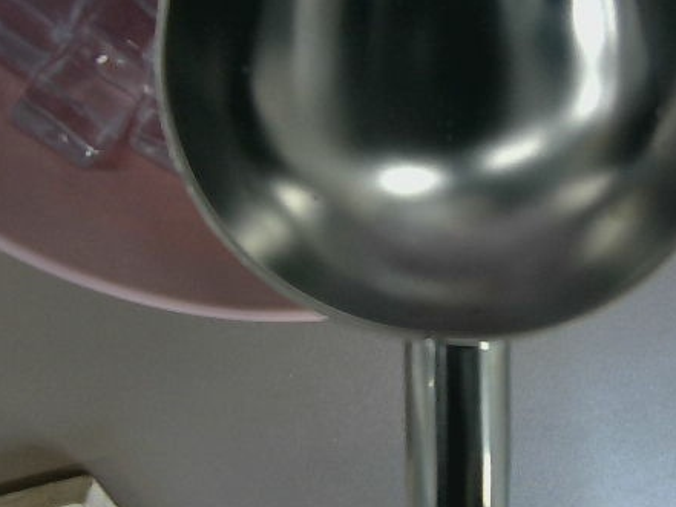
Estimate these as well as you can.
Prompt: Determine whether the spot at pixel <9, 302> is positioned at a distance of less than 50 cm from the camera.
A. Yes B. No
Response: A

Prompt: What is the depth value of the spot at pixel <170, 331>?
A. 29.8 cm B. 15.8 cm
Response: A

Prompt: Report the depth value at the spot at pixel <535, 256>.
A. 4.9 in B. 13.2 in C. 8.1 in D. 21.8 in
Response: A

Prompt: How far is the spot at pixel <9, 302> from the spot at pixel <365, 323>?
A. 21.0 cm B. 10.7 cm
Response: A

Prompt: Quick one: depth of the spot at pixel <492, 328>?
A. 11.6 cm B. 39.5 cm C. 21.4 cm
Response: A

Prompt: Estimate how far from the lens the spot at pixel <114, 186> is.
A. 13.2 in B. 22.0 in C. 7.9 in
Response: C

